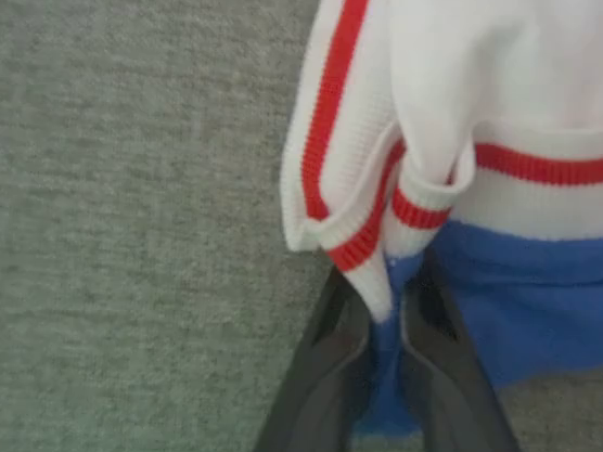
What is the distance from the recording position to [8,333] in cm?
9.8

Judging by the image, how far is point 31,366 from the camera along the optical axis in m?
0.098

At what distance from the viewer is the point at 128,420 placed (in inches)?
3.82

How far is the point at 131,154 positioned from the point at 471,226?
5.9 cm

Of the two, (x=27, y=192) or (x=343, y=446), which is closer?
(x=343, y=446)

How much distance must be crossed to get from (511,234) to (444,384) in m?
0.030

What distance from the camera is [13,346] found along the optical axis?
0.098m

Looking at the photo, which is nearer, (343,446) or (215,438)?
(343,446)

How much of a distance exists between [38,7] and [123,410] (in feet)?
0.234

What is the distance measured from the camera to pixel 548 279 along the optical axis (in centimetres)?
8.7

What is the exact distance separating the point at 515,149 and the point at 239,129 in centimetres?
4.8

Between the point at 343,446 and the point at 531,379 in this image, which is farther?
the point at 531,379

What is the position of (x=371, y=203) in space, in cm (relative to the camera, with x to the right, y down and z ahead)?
(1.0, -0.3, 8.1)

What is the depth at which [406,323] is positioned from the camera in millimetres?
77

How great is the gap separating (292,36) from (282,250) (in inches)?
1.54

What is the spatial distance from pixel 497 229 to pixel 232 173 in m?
0.046

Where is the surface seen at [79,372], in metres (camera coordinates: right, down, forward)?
(-0.036, 0.024, 0.097)

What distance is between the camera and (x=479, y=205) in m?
0.084

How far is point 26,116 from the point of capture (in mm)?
99

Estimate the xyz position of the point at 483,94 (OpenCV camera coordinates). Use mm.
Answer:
(29, -21, 82)

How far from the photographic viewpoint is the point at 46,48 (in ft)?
0.328
